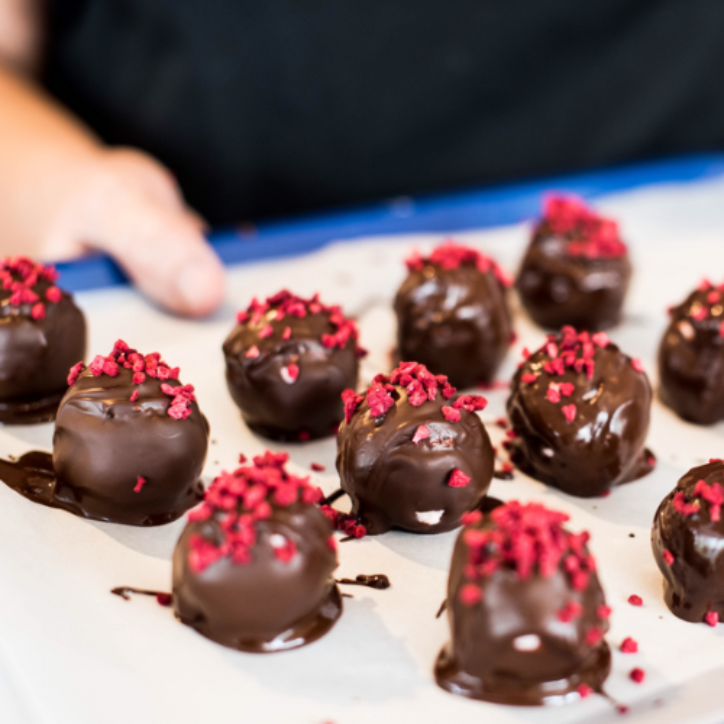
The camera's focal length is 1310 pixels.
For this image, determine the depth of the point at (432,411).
Approx. 11.9 inches.

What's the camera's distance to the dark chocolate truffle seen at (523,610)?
Approx. 10.3 inches.

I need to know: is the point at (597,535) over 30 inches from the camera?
No.

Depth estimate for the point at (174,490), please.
Approx. 12.1 inches.

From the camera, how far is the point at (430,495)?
Approx. 11.9 inches.

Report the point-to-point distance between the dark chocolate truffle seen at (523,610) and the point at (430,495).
Approx. 1.9 inches.

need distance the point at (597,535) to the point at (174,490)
Approx. 4.0 inches.

